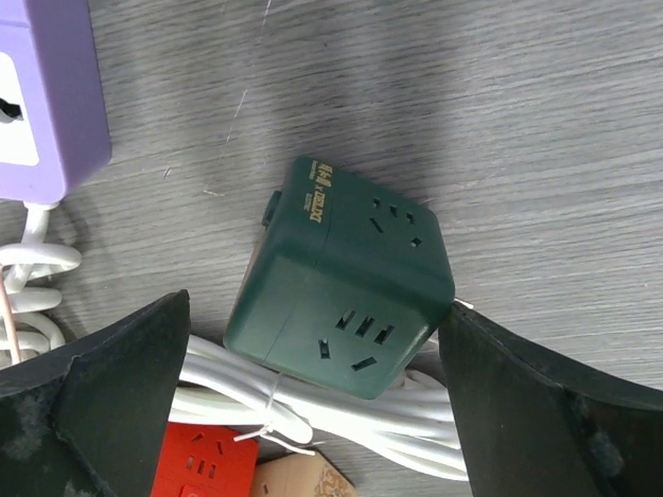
To put the dark green cube adapter at x=347, y=290 where the purple plastic power strip at x=38, y=31 is, should it go right or left in the photo?
left

The purple plastic power strip at x=38, y=31 doesn't move. Which direction in the frame, up or down, does the dark green cube adapter at x=347, y=290 have to travel to reach it?
up

